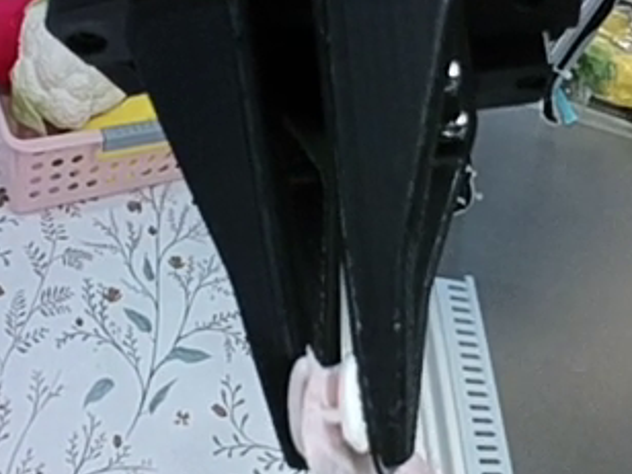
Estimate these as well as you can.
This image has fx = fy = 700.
Which one's nearer, the surface at (431, 105) or the surface at (120, 101)?
=> surface at (431, 105)
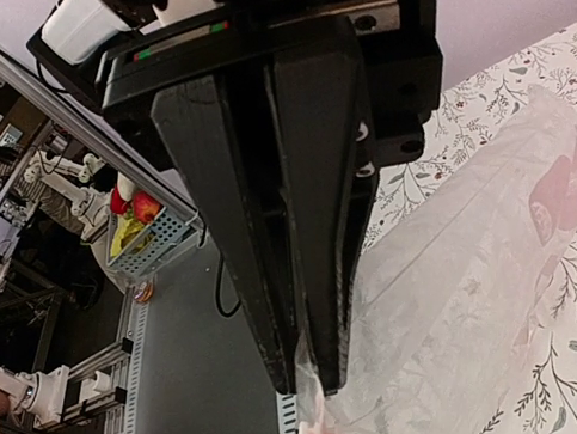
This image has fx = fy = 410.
Which one's nearer, the surface at (11, 219) or the surface at (67, 194)?
=> surface at (67, 194)
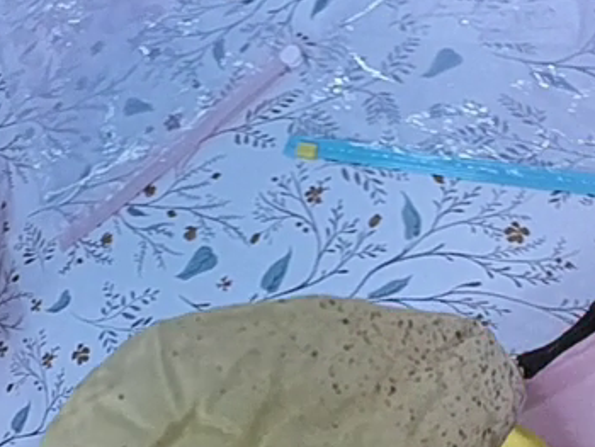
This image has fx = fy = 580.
Which one's nearer, the surface at (203, 294) or the surface at (527, 192)?
=> surface at (527, 192)
